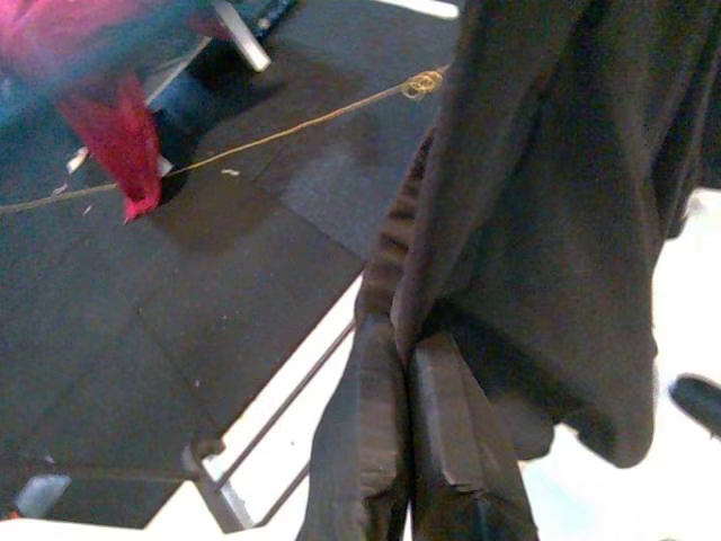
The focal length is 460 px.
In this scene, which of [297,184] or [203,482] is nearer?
[203,482]

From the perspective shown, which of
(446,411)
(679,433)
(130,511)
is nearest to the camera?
(446,411)

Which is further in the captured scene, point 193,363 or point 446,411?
point 193,363

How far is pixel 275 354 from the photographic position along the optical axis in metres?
0.944

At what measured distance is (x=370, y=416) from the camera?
0.225 feet

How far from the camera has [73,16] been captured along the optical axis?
100.5 cm

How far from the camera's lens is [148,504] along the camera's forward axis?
0.902m

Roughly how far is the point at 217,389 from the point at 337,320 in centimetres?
29.3

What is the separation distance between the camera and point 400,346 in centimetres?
8.2

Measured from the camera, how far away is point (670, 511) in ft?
2.082

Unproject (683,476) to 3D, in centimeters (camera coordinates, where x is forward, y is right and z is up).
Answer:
(64.7, 45.4, -29.2)

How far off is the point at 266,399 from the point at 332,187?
0.496m

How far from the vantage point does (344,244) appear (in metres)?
0.996

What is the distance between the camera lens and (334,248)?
1000 mm

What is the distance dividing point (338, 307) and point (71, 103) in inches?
30.00

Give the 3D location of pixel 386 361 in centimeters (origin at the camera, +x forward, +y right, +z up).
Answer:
(7.7, 0.4, -1.5)

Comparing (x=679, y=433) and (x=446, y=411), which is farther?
(x=679, y=433)

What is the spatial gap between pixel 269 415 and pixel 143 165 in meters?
0.738

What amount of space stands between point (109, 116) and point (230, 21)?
0.438m

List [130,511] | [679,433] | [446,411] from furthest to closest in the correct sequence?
[130,511], [679,433], [446,411]

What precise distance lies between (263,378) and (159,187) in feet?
2.169

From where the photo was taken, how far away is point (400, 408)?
0.232 ft

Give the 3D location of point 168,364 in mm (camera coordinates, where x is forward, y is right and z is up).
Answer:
(1031, -443, -213)
